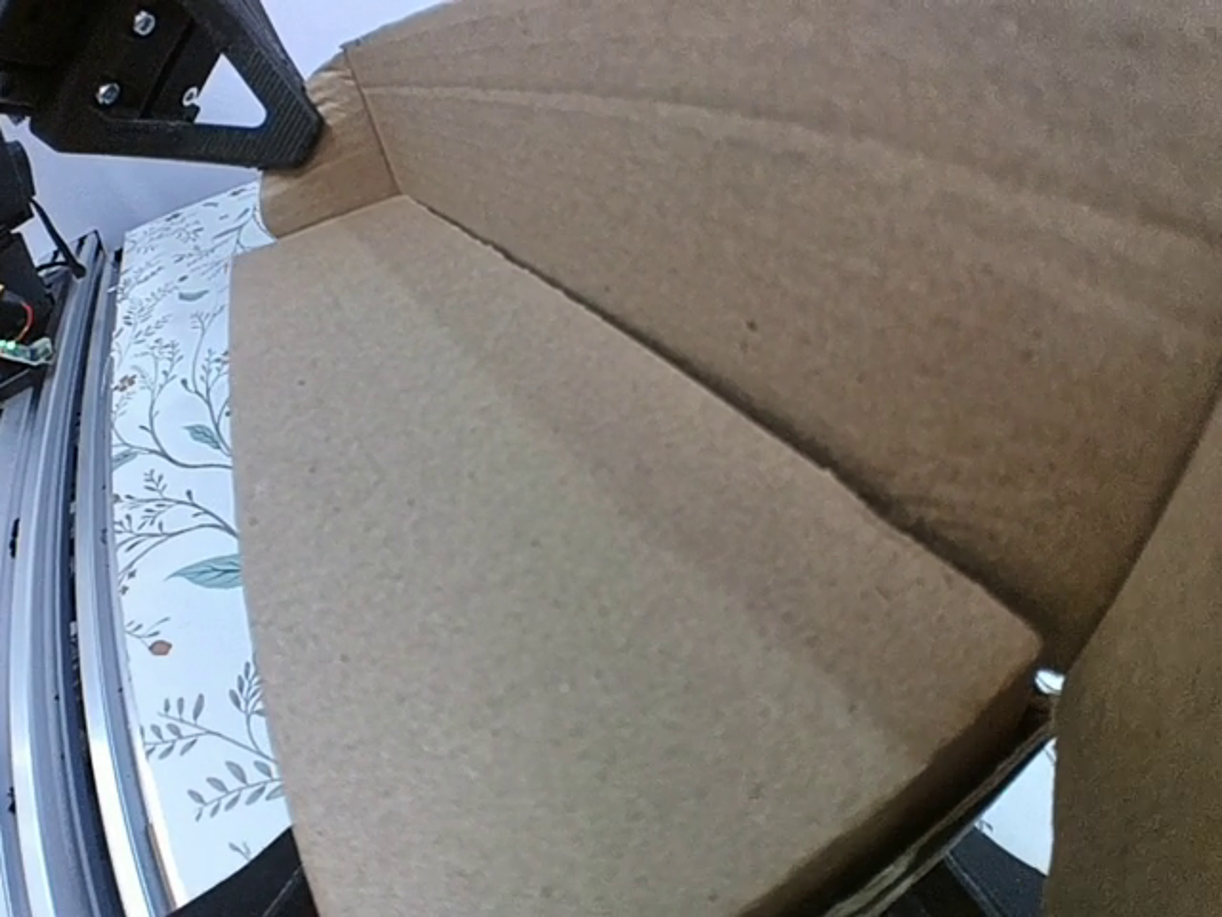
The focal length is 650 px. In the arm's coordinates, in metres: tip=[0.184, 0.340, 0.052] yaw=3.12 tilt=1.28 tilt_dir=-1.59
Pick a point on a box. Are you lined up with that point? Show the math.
Box: at (690, 545)
Going straight down, the gripper lands at: (621, 790)
Error right in the image: about 0.008 m
Error up in the image: about 0.005 m
Image right, in the arm's axes = (cos(yaw), sin(yaw)) = (cos(3.12), sin(3.12)) = (-1.000, 0.022)
Image up, in the arm's axes = (-sin(yaw), cos(yaw)) = (-0.022, -1.000)
Move = error right * image right + error up * image up = 0.008 * (-1.000, 0.022) + 0.005 * (-0.022, -1.000) = (-0.008, -0.005) m
New position = tip + move = (0.184, 0.340) + (-0.008, -0.005) = (0.176, 0.335) m
Distance to move = sqrt((-0.008)^2 + (-0.005)^2) = 0.009 m
Lined up (within 0.02 m)? 0.009 < 0.02, so yes
